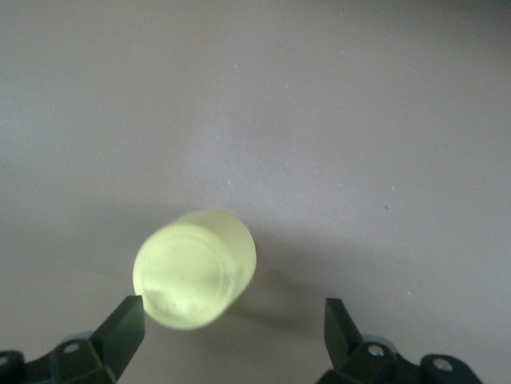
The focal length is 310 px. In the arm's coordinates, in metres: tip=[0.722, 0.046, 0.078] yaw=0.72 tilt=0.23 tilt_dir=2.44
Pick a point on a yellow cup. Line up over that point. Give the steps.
Yellow cup: at (194, 266)
Going straight down, the gripper lands at: (240, 296)
Error right in the image ≈ -0.021 m
Error up in the image ≈ 0.022 m
Image right, in the arm's axes = (cos(yaw), sin(yaw)) = (cos(0.72), sin(0.72)) = (0.752, 0.659)
Image up, in the arm's axes = (-sin(yaw), cos(yaw)) = (-0.659, 0.752)
Move = error right * image right + error up * image up = -0.021 * (0.752, 0.659) + 0.022 * (-0.659, 0.752) = (-0.030, 0.003) m
New position = tip + move = (0.722, 0.046) + (-0.030, 0.003) = (0.692, 0.049) m
Distance to move = sqrt((-0.030)^2 + 0.003^2) = 0.030 m
Lined up to begin with (within 0.02 m)? 0.030 >= 0.02, so no
